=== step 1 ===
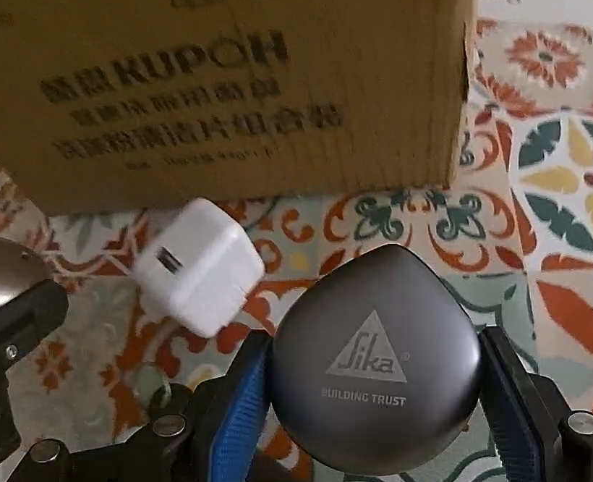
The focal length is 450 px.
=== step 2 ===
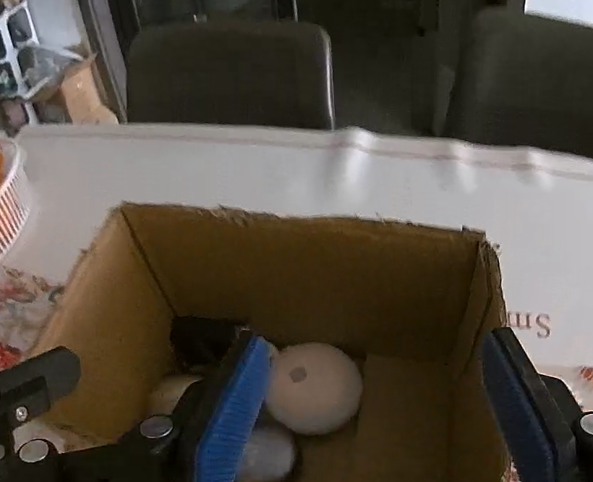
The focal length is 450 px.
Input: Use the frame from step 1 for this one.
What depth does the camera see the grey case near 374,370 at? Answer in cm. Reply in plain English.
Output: Roughly 9.4 centimetres from the viewpoint.
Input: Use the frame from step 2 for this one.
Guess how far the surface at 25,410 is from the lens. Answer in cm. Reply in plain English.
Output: The surface at 25,410 sits about 11.9 centimetres away.
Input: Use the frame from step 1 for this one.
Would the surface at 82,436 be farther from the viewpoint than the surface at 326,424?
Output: yes
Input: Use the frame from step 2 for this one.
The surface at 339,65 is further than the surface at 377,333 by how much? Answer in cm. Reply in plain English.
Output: Just about 190.9 centimetres.
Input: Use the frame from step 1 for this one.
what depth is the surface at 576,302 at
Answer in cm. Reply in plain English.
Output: Roughly 16.3 centimetres.
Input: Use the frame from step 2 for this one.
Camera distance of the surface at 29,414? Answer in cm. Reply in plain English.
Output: The surface at 29,414 sits about 12.1 centimetres away.
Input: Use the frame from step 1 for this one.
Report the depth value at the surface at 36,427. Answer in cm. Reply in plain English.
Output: About 18.9 centimetres.
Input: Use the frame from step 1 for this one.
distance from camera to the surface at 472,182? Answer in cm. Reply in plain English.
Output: Around 20.2 centimetres.
